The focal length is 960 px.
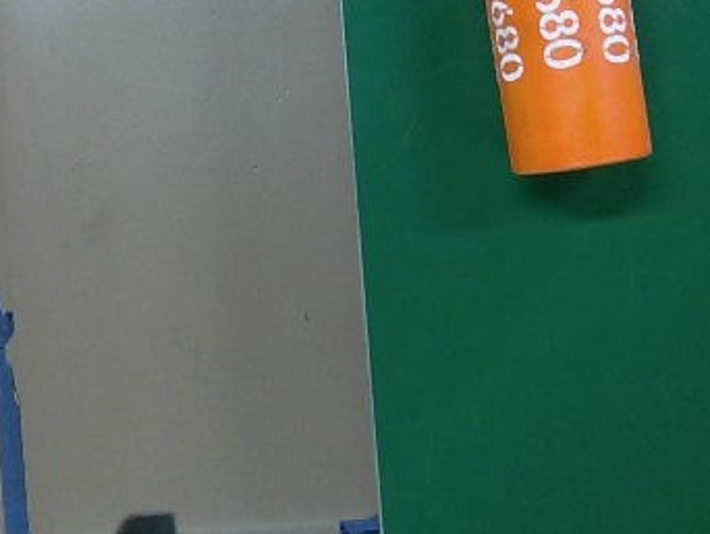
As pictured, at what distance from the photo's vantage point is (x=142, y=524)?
145 millimetres

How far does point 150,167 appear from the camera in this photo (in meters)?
0.409

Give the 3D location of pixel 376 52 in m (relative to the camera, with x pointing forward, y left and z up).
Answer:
(0.324, -0.007, 0.073)

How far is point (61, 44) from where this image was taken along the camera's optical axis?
404 mm

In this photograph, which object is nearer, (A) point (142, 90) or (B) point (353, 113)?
(B) point (353, 113)

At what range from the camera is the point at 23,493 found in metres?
0.430

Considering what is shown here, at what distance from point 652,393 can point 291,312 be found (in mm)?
154

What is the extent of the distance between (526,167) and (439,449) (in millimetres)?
104

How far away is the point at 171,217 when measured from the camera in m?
0.411

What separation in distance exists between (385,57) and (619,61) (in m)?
0.079

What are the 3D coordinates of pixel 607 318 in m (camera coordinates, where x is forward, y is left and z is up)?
(0.334, -0.088, -0.018)

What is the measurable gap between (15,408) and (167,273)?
0.088 m

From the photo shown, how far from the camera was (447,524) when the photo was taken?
345 mm

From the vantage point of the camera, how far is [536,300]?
33.4cm

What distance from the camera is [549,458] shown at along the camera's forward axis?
34.1 centimetres

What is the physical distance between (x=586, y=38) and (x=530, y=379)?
0.120 meters

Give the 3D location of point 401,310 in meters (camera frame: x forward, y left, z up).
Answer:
(0.335, -0.016, -0.015)

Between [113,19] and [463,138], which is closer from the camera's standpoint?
[463,138]

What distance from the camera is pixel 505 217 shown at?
13.01 inches

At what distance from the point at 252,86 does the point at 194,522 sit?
188 millimetres
